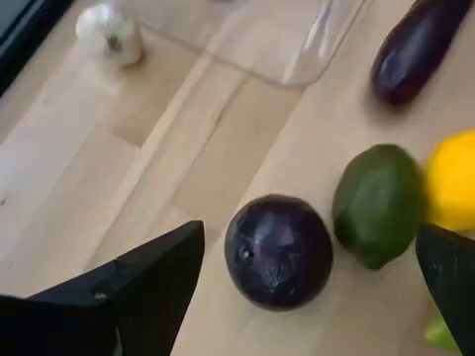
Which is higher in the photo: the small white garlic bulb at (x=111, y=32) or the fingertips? the small white garlic bulb at (x=111, y=32)
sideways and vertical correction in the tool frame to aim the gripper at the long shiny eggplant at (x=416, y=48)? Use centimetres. right: 8.5cm, up: 6.6cm
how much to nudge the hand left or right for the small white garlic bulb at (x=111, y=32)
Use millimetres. left: 132mm
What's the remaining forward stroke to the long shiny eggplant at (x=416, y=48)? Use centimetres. 13.3cm
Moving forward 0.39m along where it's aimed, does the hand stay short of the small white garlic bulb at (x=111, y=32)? no
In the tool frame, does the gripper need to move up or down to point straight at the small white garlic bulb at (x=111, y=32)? up
